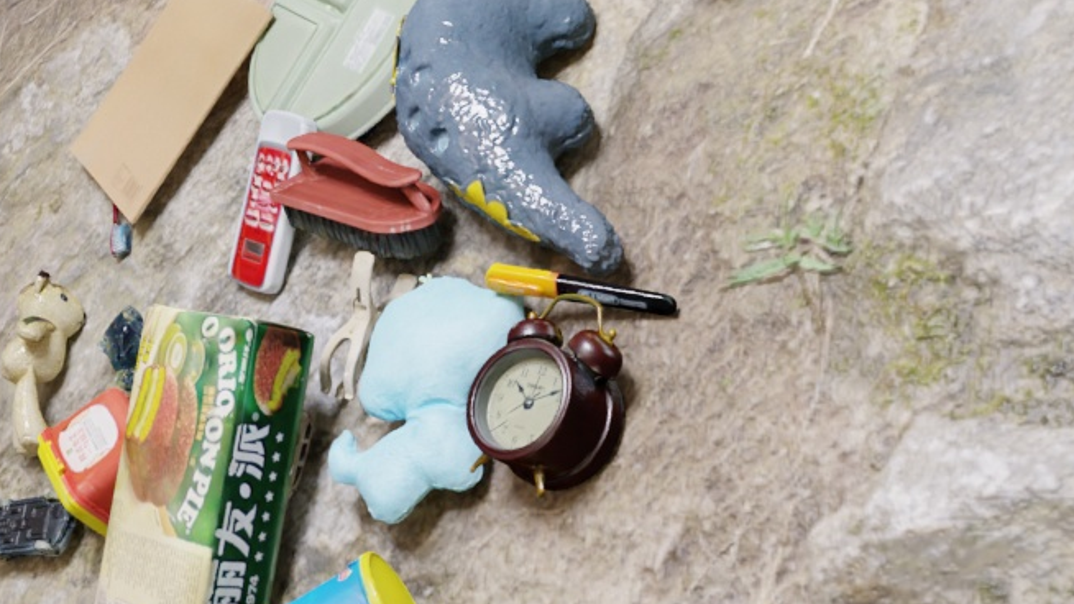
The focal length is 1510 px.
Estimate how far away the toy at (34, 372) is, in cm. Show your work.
Edge pixels: (71, 292), (15, 443)
Real size across the line of sight: about 13.4 cm
Size in the image = sqrt((71 - 15)^2 + (443 - 292)^2) = 161 px
Depth = focal length * real size / size in the image = 1510 * 13.4 / 161 = 125.7 cm
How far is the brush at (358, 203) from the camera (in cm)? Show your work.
Edge pixels: (274, 186), (443, 244)
Real size across the line of sight: about 12.5 cm
Size in the image = sqrt((443 - 274)^2 + (244 - 186)^2) = 179 px
Depth = focal length * real size / size in the image = 1510 * 12.5 / 179 = 105.4 cm
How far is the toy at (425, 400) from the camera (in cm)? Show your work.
Edge pixels: (472, 283), (384, 523)
Real size across the line of sight: about 16.2 cm
Size in the image = sqrt((472 - 384)^2 + (523 - 283)^2) = 256 px
Depth = focal length * real size / size in the image = 1510 * 16.2 / 256 = 95.6 cm
